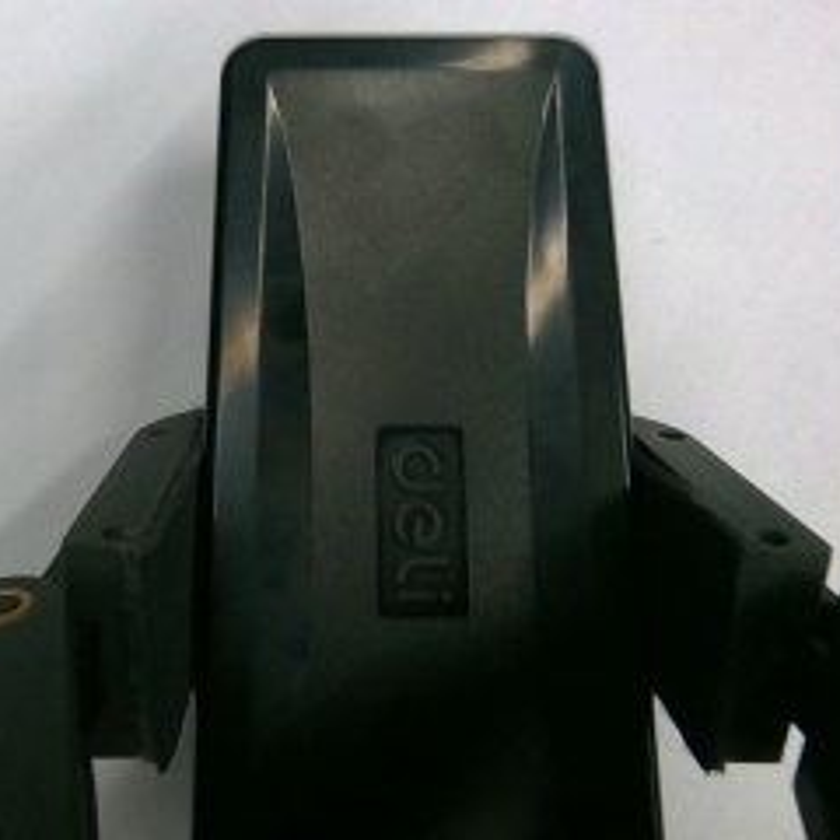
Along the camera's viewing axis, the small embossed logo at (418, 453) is 8 centimeters out.
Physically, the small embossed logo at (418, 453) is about 2 centimeters in length.
